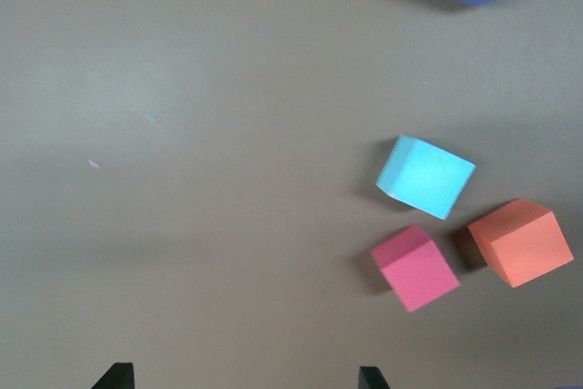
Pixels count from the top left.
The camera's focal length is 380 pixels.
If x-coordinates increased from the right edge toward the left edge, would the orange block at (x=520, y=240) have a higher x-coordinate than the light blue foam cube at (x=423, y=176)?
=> no
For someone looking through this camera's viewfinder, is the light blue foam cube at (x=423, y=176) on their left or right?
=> right
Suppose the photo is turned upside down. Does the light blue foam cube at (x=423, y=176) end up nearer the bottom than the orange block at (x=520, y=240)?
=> yes
